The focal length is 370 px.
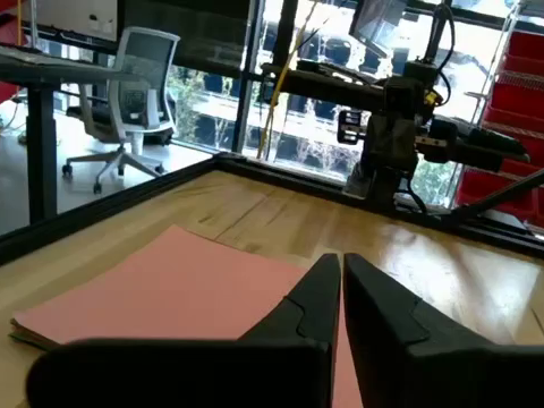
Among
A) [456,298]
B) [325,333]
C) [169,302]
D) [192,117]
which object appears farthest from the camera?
[192,117]

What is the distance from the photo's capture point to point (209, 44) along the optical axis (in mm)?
2735

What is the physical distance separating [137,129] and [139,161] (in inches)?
10.22

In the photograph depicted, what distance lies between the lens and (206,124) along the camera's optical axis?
323.9cm

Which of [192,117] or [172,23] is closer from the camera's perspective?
[172,23]

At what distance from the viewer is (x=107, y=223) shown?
0.49 meters

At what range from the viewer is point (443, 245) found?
620 millimetres

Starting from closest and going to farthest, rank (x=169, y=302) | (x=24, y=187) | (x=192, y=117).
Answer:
(x=169, y=302), (x=24, y=187), (x=192, y=117)

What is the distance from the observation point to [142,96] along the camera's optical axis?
2.48 metres

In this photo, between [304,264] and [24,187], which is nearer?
[304,264]

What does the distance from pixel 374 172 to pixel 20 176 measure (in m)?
2.67

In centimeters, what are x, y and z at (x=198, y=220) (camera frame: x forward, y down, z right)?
(53.9, 2.4, -10.3)

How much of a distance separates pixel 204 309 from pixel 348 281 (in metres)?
0.30

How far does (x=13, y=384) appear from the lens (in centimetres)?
27.0

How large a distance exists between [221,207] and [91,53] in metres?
2.62

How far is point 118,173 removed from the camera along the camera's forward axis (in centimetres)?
266.0

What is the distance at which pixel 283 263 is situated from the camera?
0.46 m

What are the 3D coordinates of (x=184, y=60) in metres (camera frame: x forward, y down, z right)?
(2.818, -1.069, -0.648)

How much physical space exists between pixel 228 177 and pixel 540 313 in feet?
1.87

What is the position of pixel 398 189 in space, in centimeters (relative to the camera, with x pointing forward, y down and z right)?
(69.3, -2.7, 24.6)

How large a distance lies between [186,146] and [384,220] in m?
2.91

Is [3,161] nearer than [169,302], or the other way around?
[169,302]

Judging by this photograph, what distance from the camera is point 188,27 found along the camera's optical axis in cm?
273.6
